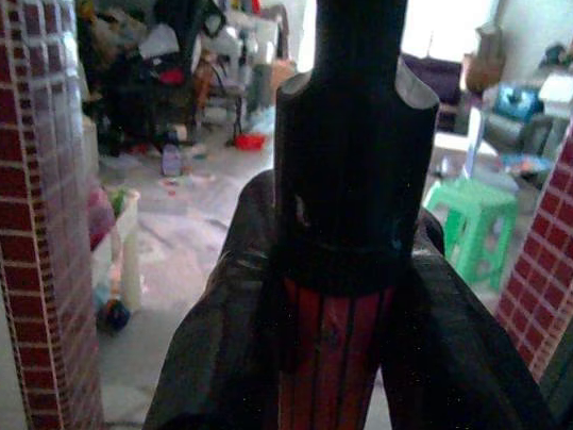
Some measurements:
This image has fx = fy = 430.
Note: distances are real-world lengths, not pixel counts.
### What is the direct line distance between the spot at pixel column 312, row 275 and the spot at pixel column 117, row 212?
approx 115.9 centimetres

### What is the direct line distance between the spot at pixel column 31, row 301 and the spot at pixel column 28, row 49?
approx 33.9 centimetres

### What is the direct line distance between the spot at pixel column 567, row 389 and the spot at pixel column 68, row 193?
approx 95.1 centimetres

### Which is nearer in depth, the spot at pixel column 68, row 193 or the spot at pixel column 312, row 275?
The spot at pixel column 312, row 275, I think.

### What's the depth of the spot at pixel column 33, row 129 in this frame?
Somewhere near 52.2 centimetres.

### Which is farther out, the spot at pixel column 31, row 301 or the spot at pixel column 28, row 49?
The spot at pixel column 31, row 301, it's more distant.

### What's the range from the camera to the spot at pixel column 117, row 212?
Approximately 113.9 centimetres.

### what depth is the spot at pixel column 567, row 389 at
Maybe 81.2 centimetres.

